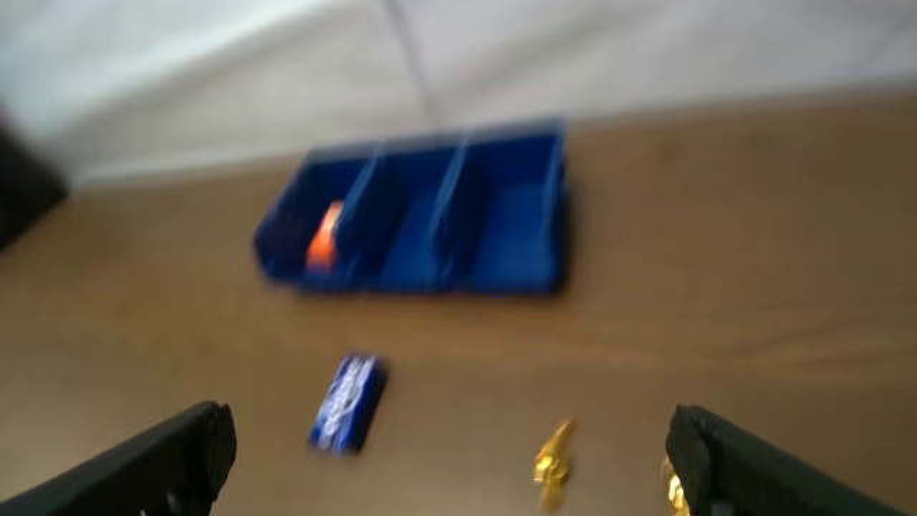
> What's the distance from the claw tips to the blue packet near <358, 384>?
288 mm
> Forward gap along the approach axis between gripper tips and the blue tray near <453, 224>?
302 mm
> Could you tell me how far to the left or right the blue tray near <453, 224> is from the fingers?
8 mm to the left
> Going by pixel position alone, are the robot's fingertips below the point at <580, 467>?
no
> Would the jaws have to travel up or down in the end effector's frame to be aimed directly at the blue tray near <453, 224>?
down
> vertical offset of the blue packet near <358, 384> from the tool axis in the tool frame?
186 mm down
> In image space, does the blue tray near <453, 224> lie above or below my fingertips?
above
